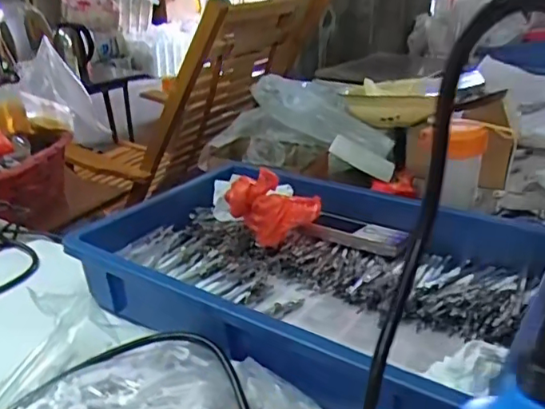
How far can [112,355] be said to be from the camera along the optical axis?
45.3 cm

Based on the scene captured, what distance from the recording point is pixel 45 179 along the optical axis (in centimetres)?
114.8

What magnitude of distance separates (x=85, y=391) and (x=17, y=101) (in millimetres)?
836

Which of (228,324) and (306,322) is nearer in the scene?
(228,324)

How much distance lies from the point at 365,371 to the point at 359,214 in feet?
1.069

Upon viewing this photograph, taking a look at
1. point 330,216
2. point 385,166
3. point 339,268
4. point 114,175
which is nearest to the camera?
point 339,268

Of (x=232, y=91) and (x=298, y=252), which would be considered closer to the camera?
(x=298, y=252)

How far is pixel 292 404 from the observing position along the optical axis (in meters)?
0.420

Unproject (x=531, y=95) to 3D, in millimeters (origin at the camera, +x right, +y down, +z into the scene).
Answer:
(577, -243, 1256)

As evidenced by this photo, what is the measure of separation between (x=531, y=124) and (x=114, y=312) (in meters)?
1.012

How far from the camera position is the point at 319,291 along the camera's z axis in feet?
1.987

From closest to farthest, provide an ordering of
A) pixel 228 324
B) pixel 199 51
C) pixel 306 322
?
pixel 228 324 < pixel 306 322 < pixel 199 51

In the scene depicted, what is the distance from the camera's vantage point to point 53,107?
3.817 feet

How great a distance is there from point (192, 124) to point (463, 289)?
3.719 feet

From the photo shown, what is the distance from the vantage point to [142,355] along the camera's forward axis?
1.501 feet

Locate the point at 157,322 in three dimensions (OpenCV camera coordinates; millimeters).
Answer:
(-111, 114, 544)

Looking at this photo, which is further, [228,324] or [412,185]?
[412,185]

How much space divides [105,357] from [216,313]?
3.68 inches

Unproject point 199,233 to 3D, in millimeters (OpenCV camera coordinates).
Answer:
(-91, 36, 705)

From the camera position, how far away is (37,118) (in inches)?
44.05

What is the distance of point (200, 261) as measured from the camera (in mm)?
616

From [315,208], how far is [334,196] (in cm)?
6.3

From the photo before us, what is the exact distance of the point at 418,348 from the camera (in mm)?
511
